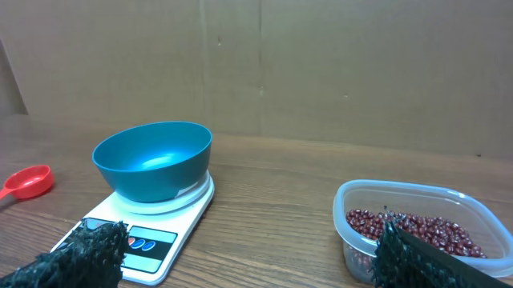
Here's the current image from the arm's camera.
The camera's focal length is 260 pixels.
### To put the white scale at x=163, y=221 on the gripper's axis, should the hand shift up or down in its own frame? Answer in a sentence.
Move the gripper down.

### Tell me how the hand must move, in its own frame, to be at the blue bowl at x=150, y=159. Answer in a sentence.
You'd move 0.183 m to the left, 0.142 m down and 0.324 m forward.

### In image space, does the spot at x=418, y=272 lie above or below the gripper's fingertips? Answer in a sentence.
In the picture, the spot at x=418, y=272 is below the gripper's fingertips.

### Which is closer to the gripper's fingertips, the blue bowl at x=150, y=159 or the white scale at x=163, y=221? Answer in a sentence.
The closer one is the white scale.

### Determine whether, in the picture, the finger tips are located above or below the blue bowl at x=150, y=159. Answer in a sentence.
The finger tips appear below the blue bowl at x=150, y=159 in the picture.

